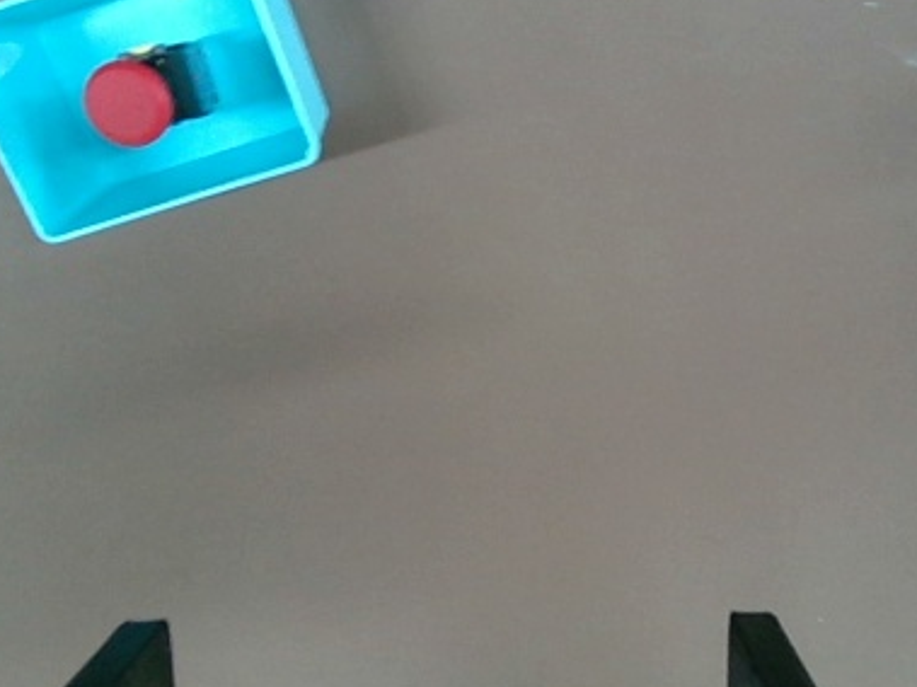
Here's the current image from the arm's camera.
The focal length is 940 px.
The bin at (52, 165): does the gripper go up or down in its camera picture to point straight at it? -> up
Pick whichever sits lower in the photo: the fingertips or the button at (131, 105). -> the fingertips
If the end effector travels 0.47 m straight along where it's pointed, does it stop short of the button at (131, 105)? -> no
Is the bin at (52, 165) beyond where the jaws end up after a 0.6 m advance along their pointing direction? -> no
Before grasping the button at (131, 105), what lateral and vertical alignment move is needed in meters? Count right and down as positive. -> -0.161, -0.119
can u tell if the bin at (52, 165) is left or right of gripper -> left
